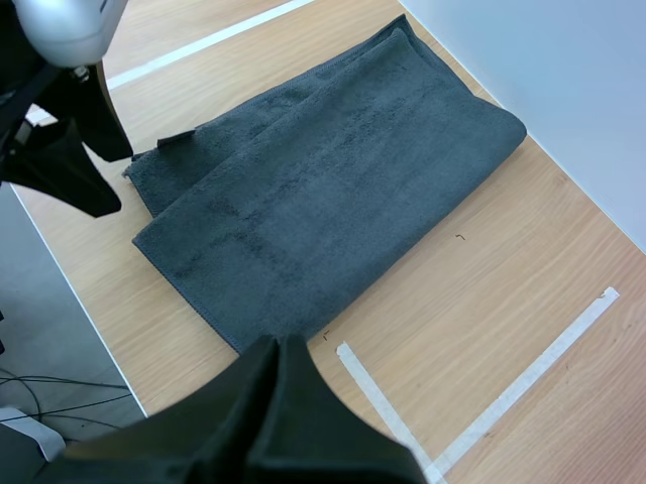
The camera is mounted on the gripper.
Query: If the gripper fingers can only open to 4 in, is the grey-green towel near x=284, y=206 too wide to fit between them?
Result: Yes.
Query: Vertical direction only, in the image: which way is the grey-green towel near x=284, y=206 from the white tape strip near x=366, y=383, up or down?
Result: Up.
